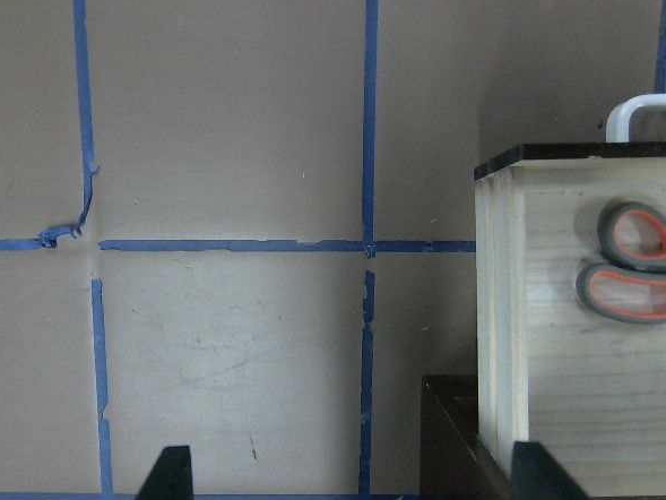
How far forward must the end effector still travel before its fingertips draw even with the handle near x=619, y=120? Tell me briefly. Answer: Looks like 17.0 centimetres.
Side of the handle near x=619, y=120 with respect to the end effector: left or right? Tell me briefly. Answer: Right.
